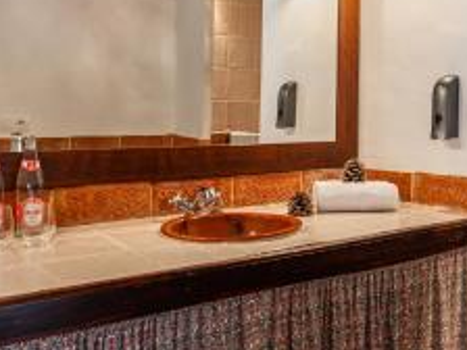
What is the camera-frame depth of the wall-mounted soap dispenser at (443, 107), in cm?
181.7
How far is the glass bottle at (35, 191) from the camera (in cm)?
138.8
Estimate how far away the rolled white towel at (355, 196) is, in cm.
177.1
